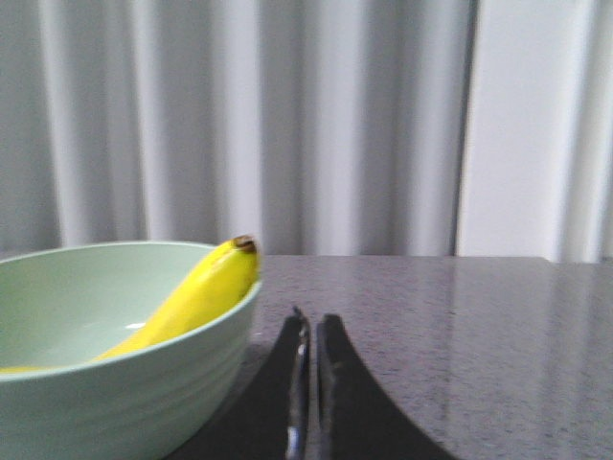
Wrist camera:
From the camera, how far is the point at [265, 315]?
Roughly 46.8 cm from the viewpoint.
Okay, the point at [261, 101] versus the point at [50, 399]: which one's closer to the camera?
The point at [50, 399] is closest.
How far is the point at [578, 383] from where the picture was taken?
I'd say 34.1 cm.
Estimate the distance from the camera to the point at [300, 91].
Close to 64.8 cm.
What depth would a depth sensor at the camera report for the point at [548, 412]?
It's 30.8 cm away.
More than 90 cm between the camera and the point at [41, 18]?
No
